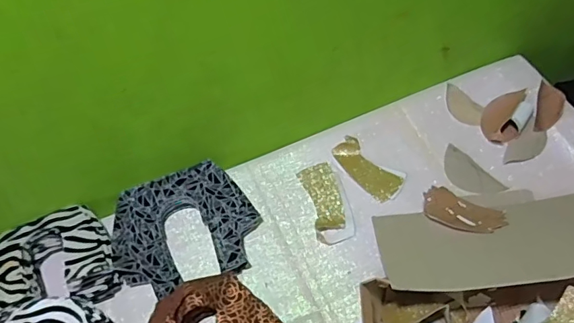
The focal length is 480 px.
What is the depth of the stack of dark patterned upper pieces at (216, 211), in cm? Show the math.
Opposite edges: (114, 265), (258, 212)
Real span: about 21.9 cm
Apparent span = sqrt((258 - 114)^2 + (265 - 212)^2) = 153 px
Distance = focal length * real span / apparent span = 480 * 21.9 / 153 = 68.7 cm
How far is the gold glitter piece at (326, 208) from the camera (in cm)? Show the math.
Opposite edges: (314, 164), (339, 243)
Real span: about 12.3 cm
Apparent span = sqrt((339 - 314)^2 + (243 - 164)^2) = 83 px
Distance = focal length * real span / apparent span = 480 * 12.3 / 83 = 71.1 cm
